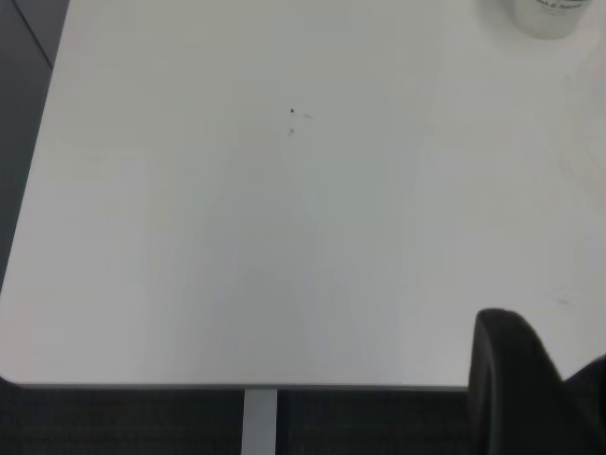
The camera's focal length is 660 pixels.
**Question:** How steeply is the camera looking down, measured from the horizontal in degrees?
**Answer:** 65

